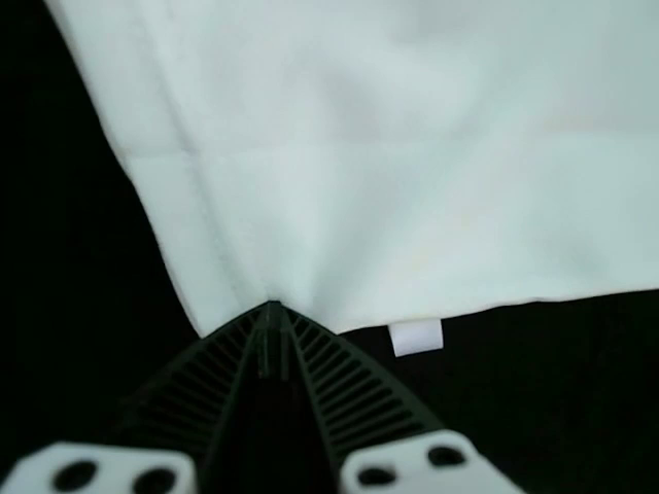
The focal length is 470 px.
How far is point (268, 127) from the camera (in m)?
0.14
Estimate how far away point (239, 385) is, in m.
0.10
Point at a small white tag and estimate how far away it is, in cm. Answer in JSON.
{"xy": [417, 336], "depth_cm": 16.1}
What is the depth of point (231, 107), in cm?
14.1
